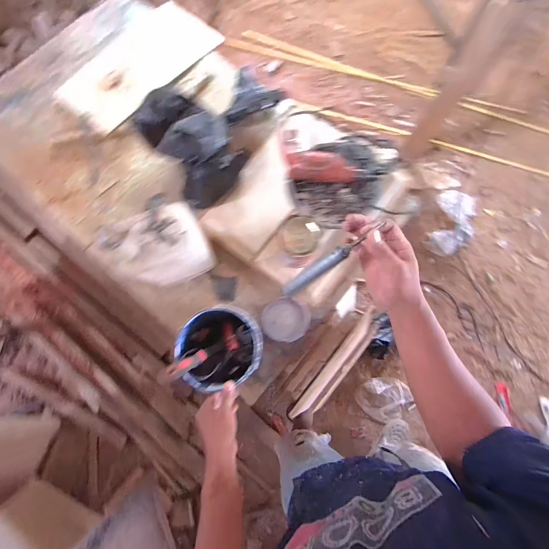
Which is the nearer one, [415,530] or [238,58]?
[415,530]

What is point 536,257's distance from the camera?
160.2cm

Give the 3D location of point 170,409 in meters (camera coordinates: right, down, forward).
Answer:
(-0.533, 0.694, 1.440)

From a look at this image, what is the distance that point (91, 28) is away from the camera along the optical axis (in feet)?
3.52

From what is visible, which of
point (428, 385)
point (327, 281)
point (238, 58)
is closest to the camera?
point (428, 385)

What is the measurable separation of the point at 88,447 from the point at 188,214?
1.61 m

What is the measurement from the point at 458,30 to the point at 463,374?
1.98 m

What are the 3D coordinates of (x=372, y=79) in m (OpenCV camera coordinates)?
(0.697, -1.385, 1.992)

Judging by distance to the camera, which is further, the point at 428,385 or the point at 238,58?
the point at 238,58

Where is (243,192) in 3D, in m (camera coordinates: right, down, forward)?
(-0.098, -0.257, 0.878)

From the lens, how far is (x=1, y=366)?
1538 millimetres

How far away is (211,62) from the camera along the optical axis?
1027 mm

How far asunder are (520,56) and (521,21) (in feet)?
0.49

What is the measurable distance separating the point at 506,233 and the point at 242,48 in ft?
6.94

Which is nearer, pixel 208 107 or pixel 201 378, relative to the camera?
pixel 201 378

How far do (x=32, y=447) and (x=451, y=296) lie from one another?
98.76 inches

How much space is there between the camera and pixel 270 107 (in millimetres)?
950

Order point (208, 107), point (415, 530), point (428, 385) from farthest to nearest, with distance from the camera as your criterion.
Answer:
1. point (208, 107)
2. point (428, 385)
3. point (415, 530)

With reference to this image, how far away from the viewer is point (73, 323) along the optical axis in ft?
4.91

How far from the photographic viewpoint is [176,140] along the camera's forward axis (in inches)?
27.66

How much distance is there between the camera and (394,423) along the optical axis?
1391mm

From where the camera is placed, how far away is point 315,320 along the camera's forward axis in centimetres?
80.3

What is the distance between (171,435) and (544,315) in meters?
2.07
